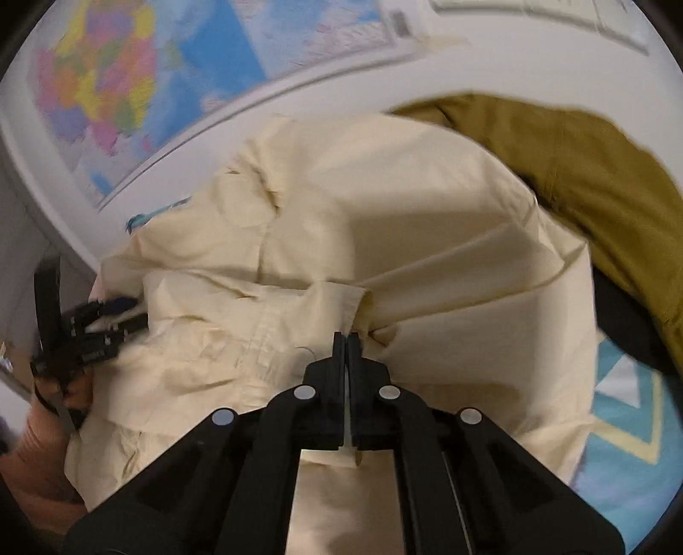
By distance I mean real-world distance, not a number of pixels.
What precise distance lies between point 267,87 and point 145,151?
0.320 metres

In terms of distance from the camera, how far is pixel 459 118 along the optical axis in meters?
0.156

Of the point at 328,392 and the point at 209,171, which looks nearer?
the point at 328,392

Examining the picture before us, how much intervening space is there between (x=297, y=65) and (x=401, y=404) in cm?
29.7

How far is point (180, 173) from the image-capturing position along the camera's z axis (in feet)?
1.293

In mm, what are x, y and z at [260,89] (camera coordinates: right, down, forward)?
(-95, -218, 234)

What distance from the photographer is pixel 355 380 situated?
8.2 cm

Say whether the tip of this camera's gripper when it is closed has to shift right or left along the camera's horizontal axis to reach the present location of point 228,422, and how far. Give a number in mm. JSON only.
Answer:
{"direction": "left", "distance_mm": 31}

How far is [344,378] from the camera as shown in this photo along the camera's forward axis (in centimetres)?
8.5

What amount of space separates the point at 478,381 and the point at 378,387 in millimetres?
42

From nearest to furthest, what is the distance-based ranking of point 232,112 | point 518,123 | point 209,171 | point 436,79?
point 518,123, point 436,79, point 232,112, point 209,171

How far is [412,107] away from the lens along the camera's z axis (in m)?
0.188

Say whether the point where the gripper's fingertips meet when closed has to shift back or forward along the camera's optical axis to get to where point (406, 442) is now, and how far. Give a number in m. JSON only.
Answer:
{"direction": "back", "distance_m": 0.076}

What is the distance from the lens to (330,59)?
0.633 feet

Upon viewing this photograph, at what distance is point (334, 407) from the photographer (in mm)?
71

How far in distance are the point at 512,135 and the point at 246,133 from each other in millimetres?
308

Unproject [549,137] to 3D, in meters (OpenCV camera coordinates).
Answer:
(0.132, -0.092, 0.112)

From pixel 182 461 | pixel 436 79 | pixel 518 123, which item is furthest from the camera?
pixel 436 79

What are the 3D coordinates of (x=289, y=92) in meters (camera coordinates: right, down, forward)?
(-0.060, -0.207, 0.234)

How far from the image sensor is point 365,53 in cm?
18.1

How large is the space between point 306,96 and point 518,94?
0.719 ft

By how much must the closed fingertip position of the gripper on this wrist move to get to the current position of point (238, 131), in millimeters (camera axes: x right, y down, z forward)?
(-142, -236, 166)

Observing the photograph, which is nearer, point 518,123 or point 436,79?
point 518,123

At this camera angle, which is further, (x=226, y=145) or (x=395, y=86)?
(x=226, y=145)

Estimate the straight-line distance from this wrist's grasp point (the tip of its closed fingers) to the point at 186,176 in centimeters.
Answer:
45.4

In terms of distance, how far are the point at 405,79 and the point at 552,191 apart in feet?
0.562

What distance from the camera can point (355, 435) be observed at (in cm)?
6.3
